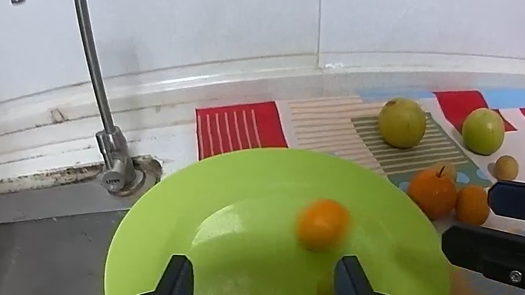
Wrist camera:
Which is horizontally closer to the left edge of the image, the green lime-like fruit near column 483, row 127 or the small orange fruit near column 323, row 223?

the small orange fruit

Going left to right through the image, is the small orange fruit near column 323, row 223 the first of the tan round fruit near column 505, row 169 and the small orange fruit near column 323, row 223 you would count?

yes

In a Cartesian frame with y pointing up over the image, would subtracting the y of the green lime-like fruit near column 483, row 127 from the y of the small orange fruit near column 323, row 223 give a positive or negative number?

negative

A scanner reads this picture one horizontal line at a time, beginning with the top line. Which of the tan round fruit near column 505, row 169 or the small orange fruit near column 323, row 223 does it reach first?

the tan round fruit

